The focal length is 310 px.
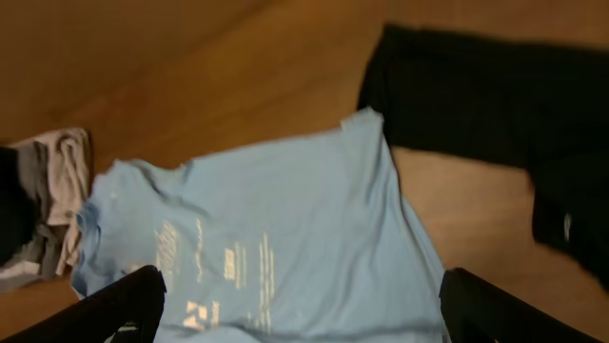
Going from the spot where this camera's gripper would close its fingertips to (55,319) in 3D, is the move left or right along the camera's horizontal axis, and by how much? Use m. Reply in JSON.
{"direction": "left", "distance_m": 0.049}

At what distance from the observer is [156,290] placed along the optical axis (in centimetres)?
9.1

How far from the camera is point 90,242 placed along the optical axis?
59.5 centimetres

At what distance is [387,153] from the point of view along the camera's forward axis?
1.244 feet

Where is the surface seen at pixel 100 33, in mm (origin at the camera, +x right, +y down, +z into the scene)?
(-331, -224, 502)

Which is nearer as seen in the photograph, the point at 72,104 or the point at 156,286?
the point at 156,286

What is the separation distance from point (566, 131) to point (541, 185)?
57 millimetres

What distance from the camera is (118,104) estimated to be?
63.2 centimetres

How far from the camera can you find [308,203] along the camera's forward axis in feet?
1.370

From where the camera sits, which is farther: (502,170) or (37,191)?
(37,191)

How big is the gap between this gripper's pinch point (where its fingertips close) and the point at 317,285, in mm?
322

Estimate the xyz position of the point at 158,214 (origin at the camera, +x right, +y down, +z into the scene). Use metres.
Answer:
(-0.249, 0.078, 0.534)

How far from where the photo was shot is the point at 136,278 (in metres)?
0.081

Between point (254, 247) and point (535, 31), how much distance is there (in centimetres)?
42.9

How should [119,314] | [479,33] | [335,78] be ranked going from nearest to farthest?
[119,314], [479,33], [335,78]

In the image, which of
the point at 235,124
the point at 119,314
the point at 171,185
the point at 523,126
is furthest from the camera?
the point at 171,185

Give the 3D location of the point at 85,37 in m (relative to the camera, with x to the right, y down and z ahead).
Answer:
(-0.356, -0.218, 0.503)

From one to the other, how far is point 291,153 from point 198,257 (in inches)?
8.74

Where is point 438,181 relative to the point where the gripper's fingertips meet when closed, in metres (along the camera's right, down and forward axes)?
(0.157, -0.022, 0.258)

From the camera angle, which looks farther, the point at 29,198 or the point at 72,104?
the point at 72,104

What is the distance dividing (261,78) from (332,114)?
0.459 ft

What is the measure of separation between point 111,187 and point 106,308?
619mm

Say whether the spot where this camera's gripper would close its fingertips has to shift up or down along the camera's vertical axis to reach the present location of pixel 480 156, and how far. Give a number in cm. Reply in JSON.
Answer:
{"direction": "up", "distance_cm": 4.9}

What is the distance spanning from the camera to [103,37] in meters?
0.510

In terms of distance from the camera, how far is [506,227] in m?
0.318

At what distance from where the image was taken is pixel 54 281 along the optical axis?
2.085 feet

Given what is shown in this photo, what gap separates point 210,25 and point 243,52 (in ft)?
0.282
